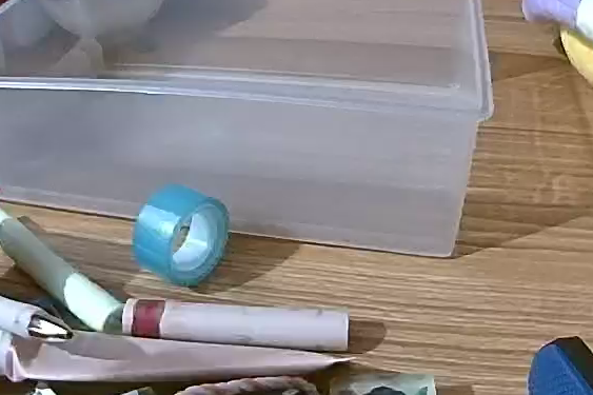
| blue tape roll position in the image | (180, 235) |
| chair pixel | not in the image |
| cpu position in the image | no cpu in view |
